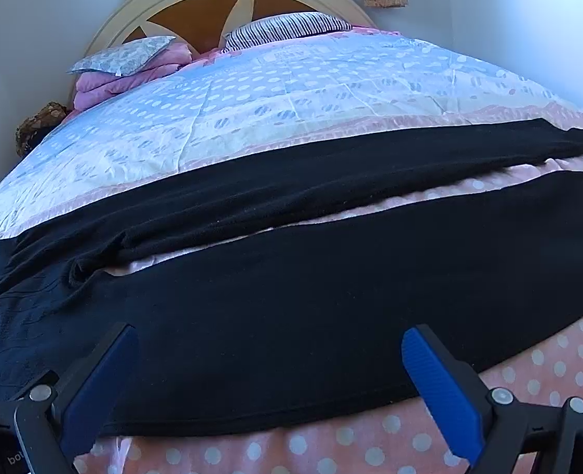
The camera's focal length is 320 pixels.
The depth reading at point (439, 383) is eight centimetres.
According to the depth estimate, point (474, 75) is fifty-two centimetres from the camera.
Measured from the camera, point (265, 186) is twenty-nine centimetres away.
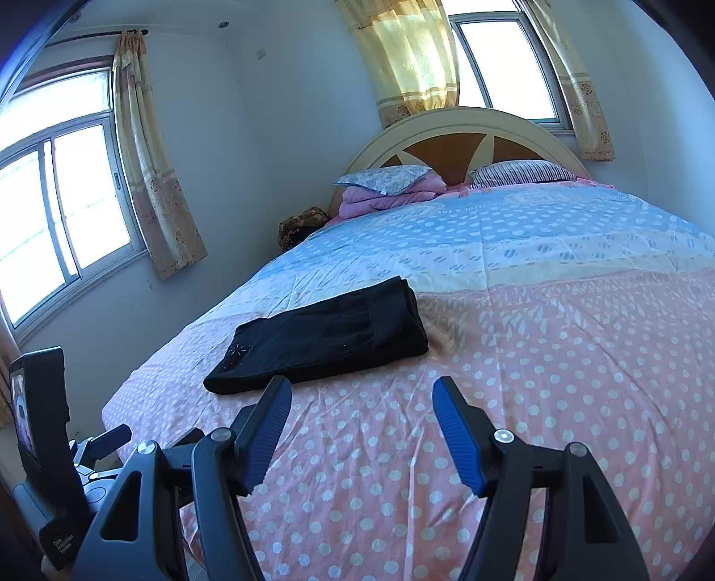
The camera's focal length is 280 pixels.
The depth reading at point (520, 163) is one hundred twenty centimetres.
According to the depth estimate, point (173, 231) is one hundred sixteen centimetres from the camera.
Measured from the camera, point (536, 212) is sixty-seven centimetres away.
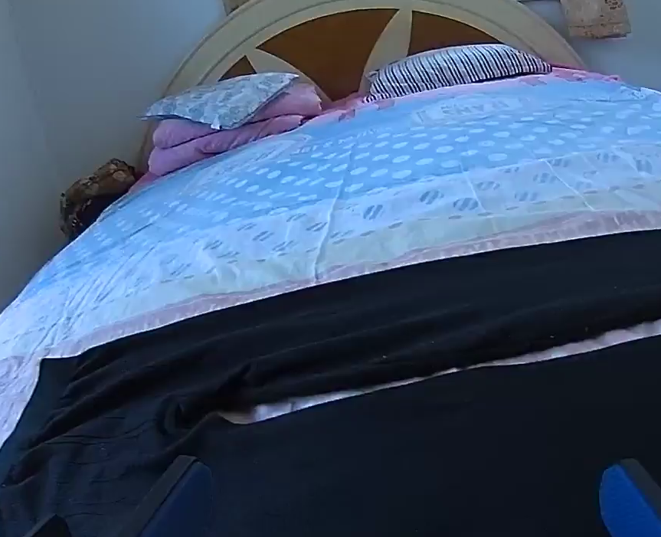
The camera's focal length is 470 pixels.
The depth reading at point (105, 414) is thirty-six centimetres.
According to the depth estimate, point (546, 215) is forty-three centimetres from the camera.
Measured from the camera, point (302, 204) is sixty-seven centimetres away.
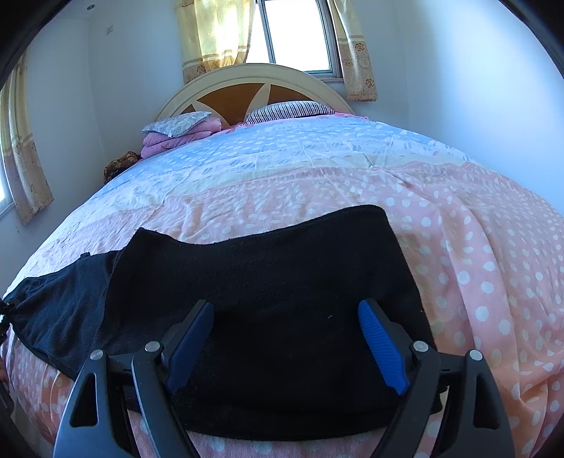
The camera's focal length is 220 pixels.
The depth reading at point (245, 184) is thirty-five centimetres.
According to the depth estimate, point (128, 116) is one hundred thirty-six centimetres from the camera.
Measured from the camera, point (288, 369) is nine centimetres away.
